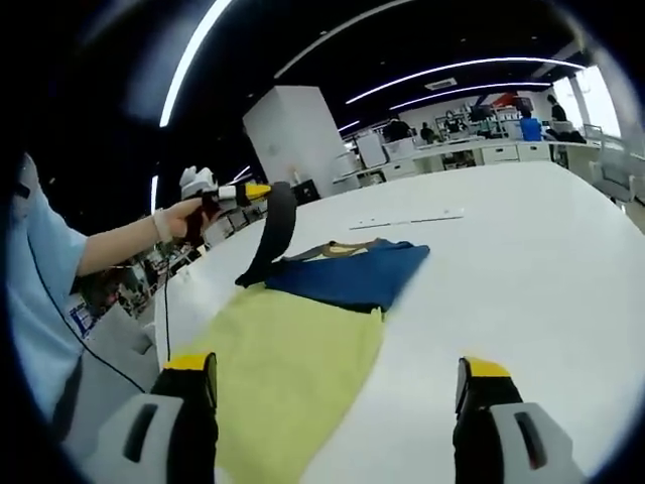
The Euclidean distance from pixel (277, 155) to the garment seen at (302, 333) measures 3265 mm.
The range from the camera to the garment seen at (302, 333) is 253 mm.
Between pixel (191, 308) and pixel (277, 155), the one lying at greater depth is pixel (277, 155).
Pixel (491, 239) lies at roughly 267 mm from the camera.
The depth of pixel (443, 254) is 293 mm.
